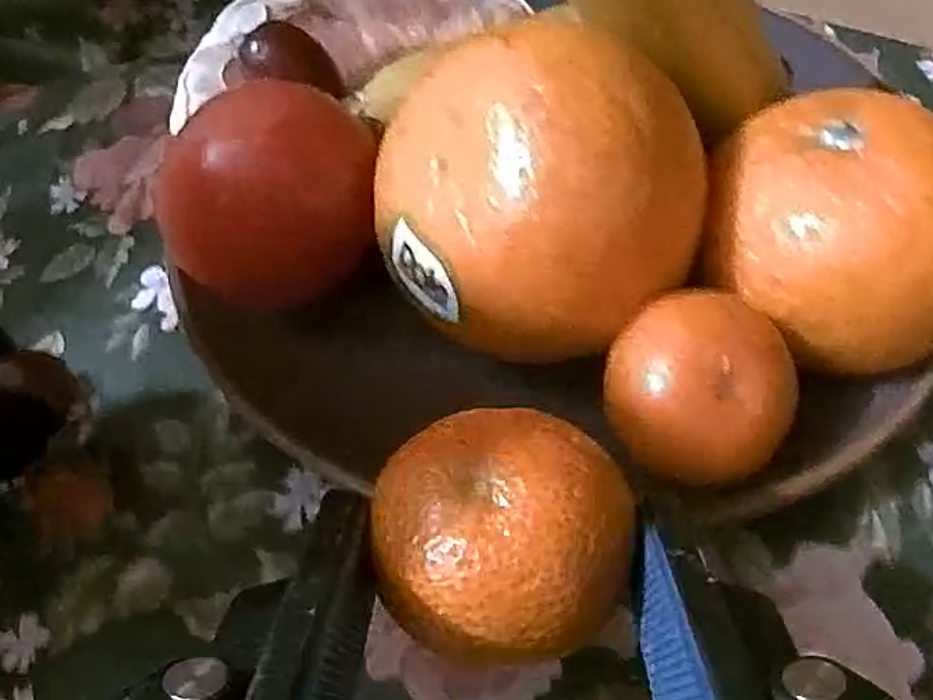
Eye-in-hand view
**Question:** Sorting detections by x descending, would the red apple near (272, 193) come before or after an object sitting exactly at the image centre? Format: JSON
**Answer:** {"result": "after"}

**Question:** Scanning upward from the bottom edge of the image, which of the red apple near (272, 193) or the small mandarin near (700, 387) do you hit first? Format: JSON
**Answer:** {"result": "the small mandarin"}

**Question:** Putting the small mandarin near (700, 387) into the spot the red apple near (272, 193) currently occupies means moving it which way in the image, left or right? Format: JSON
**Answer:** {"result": "left"}

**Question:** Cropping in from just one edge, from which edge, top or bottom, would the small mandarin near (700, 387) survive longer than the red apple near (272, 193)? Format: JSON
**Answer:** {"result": "top"}

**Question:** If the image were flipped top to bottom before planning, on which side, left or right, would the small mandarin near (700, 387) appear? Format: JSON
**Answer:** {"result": "right"}

